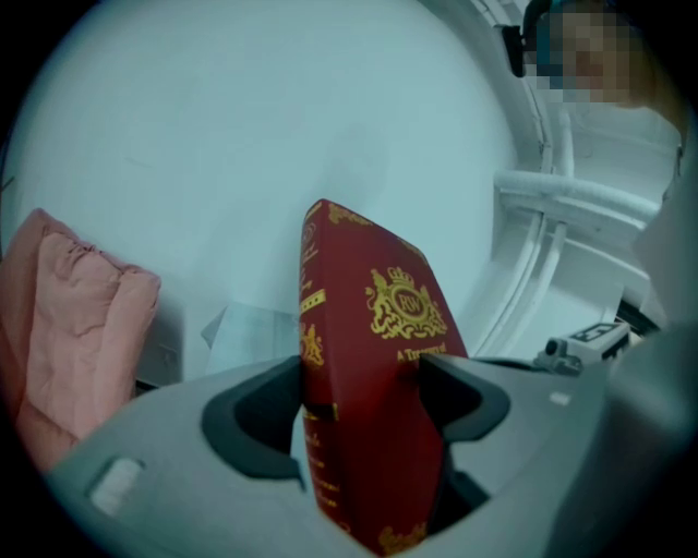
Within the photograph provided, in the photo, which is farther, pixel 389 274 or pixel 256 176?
pixel 256 176

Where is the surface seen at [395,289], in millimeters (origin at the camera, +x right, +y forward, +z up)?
(31, 129, -9)

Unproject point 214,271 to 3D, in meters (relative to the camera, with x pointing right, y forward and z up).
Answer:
(-0.485, 0.458, 0.020)

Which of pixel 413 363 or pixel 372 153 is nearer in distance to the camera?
pixel 413 363

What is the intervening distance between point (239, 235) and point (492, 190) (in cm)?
156.4

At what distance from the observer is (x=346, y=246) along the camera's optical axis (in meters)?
0.125

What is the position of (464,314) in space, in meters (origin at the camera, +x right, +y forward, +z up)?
(1.007, 1.359, -0.345)

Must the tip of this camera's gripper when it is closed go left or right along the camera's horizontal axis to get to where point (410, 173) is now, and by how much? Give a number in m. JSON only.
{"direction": "right", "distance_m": 0.227}

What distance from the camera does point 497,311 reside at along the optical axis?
0.969 m

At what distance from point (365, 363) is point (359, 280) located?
2.19 inches

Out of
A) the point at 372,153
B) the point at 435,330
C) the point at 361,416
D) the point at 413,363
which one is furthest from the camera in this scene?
the point at 372,153

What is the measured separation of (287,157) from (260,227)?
24.2cm

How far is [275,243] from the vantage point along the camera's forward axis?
52.0 cm

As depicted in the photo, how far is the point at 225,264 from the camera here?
468 millimetres

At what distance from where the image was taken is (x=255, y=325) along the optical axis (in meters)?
0.495

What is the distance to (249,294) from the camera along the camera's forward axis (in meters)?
0.543

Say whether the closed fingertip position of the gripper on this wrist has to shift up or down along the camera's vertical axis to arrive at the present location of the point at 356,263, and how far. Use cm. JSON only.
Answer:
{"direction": "up", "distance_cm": 6.4}

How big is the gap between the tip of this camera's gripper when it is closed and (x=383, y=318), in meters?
0.027

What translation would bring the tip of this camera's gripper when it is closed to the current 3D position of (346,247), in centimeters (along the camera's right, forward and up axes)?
(-1.6, 1.5, 7.6)

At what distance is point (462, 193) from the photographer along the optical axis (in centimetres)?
80.4

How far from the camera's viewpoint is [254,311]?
1.830 feet

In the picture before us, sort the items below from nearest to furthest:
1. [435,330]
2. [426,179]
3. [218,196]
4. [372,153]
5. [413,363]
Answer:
[413,363] < [435,330] < [218,196] < [372,153] < [426,179]

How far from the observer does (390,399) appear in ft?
0.297

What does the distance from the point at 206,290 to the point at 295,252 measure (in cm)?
35.7

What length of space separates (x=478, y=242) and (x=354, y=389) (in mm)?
1378

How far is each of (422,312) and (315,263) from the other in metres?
0.097

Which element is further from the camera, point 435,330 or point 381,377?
point 435,330
